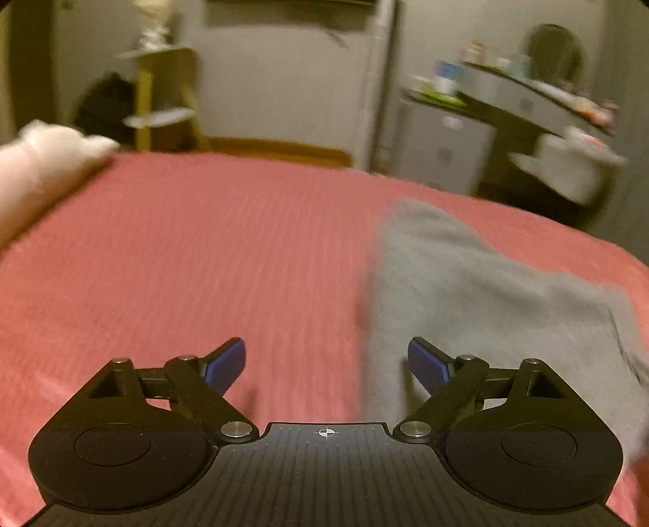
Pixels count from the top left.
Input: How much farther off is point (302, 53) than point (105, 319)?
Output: 122.3 centimetres
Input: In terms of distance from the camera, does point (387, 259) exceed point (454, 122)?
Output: no
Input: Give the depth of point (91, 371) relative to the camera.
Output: 17.5 centimetres
